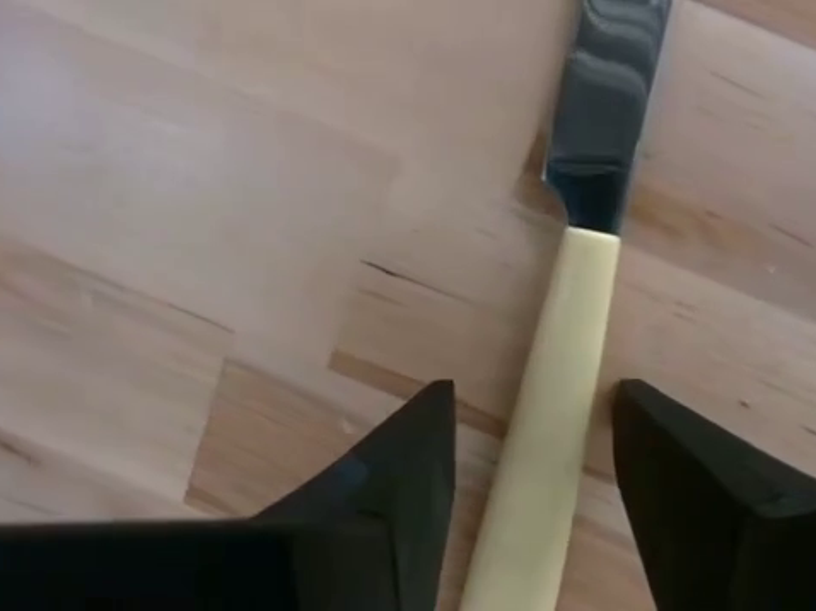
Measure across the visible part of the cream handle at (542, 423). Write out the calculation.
Real span: about 1.3 cm
Opposite edges: (512, 416), (587, 434)
Apparent span = sqrt((587 - 512)^2 + (434 - 416)^2) = 77 px
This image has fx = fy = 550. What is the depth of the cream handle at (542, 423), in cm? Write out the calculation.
Distance from the camera = focal length * real span / apparent span = 550 * 1.3 / 77 = 9.3 cm
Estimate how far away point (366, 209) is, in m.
0.09
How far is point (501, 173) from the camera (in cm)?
9.0
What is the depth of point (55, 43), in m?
0.10
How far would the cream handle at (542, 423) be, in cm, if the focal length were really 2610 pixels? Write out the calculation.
Distance from the camera = focal length * real span / apparent span = 2610 * 1.3 / 77 = 44.1 cm
